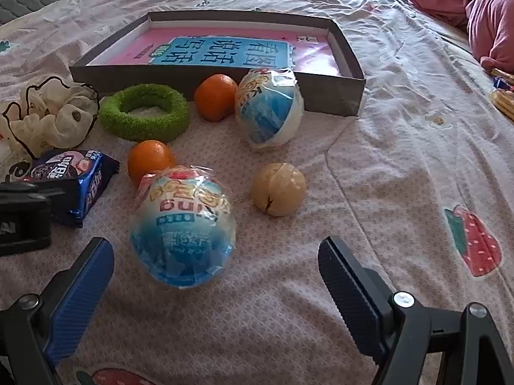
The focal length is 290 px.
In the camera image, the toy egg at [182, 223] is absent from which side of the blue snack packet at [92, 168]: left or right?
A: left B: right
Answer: A
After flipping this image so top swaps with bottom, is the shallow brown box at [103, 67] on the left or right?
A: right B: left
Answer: B
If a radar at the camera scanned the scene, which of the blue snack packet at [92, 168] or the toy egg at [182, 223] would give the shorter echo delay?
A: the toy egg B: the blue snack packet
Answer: A
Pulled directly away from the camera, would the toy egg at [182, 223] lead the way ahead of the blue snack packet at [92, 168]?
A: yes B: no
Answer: B
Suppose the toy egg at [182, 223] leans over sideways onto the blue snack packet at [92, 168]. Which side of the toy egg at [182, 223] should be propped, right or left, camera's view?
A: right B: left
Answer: B
